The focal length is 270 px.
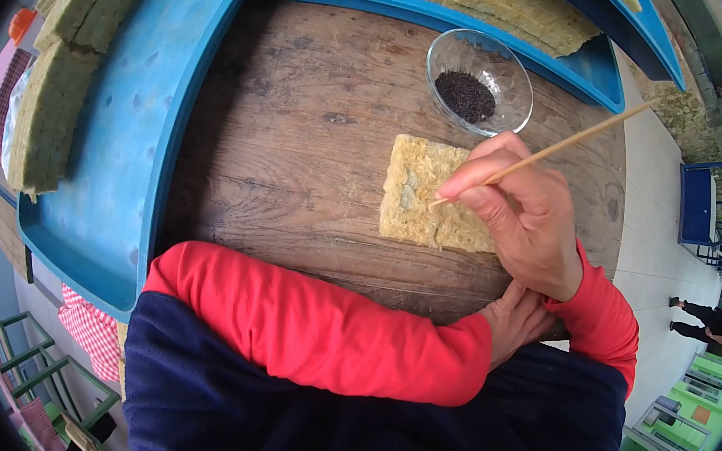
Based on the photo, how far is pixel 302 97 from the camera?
0.635 feet

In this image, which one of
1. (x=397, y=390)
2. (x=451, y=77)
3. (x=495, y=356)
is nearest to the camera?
(x=397, y=390)

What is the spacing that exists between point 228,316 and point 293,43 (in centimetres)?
21.5

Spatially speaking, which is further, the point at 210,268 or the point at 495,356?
the point at 495,356

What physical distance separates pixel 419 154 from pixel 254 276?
13.6 centimetres

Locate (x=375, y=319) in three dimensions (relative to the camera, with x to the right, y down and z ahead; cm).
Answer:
(0.9, 5.9, 16.2)

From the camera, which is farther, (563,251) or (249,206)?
(249,206)

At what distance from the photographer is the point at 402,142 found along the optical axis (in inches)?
7.20

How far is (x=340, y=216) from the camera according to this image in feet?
0.655

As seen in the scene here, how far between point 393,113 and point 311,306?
0.156 m

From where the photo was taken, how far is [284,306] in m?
0.141

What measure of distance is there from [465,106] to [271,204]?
0.175 m

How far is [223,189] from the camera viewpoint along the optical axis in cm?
18.9

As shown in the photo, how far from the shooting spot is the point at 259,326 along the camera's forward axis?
0.131 m

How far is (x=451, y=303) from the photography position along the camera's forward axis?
21.2cm

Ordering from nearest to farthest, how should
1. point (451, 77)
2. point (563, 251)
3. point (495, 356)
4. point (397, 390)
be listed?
point (563, 251), point (397, 390), point (495, 356), point (451, 77)

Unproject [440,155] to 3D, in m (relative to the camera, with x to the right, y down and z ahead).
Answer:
(0.058, -0.051, 0.185)

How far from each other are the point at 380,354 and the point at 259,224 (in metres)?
0.125

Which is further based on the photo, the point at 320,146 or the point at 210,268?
the point at 320,146

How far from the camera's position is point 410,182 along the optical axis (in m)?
0.183

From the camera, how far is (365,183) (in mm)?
201

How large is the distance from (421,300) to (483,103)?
174mm

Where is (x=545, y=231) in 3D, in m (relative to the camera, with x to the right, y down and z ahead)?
(0.102, 0.004, 0.124)
